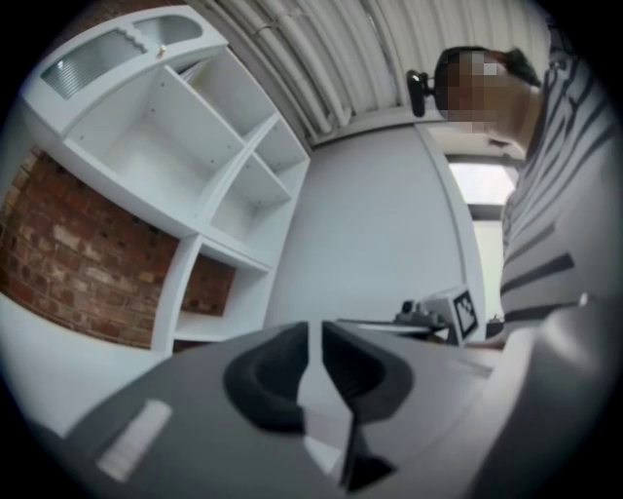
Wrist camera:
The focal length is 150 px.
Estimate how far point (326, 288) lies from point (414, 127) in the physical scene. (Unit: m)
Around 1.638 m
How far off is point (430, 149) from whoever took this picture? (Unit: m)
Around 0.783 m
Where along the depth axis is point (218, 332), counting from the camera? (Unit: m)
Around 0.359 m
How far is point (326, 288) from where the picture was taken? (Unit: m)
Around 0.773 m
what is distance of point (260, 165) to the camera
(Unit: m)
Around 0.476 m
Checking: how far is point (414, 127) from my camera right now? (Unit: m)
Around 0.978 m
